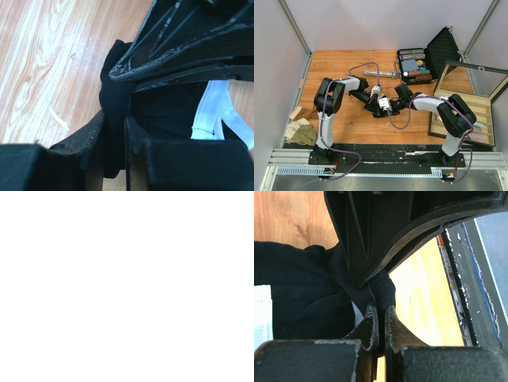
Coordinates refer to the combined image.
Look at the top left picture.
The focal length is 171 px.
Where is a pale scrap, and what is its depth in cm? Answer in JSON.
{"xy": [58, 117], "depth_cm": 16.3}
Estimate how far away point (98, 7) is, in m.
0.174
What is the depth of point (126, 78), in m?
0.126
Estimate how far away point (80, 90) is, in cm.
16.8
